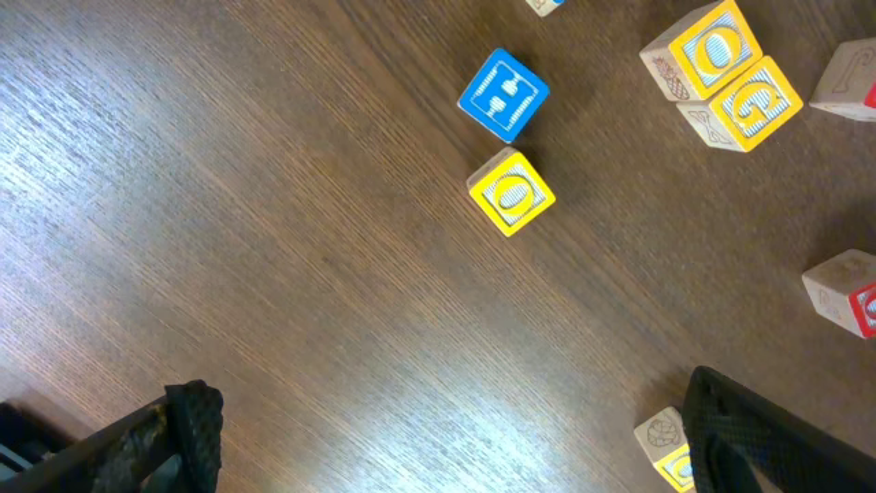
> Required end-effector translation to the blue block? Answer in centimeters. Round it. Reply in plain English.
Estimate: 3 centimeters to the right, 5 centimeters up and 13 centimeters forward.
> What is the separation between the fingertips and the yellow cube seen at (509,191)? Answer in centimeters. Round it. Reply in plain English.
The yellow cube seen at (509,191) is 13 centimeters away.
